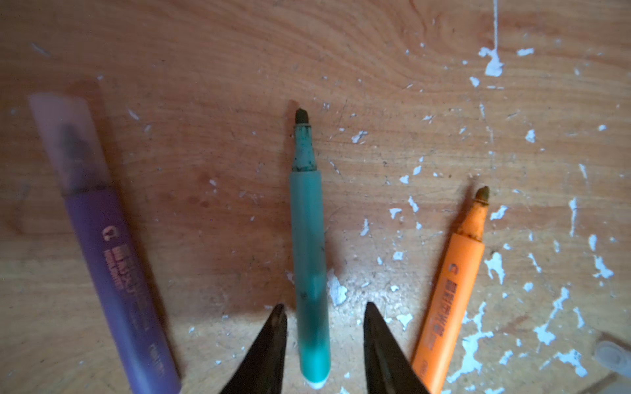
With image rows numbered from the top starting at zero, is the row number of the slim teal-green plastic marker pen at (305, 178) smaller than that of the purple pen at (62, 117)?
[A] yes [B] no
B
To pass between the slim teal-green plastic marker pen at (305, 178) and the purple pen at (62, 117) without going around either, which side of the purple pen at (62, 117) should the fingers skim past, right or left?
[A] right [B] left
A
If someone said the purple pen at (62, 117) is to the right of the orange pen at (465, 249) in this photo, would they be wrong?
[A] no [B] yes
B
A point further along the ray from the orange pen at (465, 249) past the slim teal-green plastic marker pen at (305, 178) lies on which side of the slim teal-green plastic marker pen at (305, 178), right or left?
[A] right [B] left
B
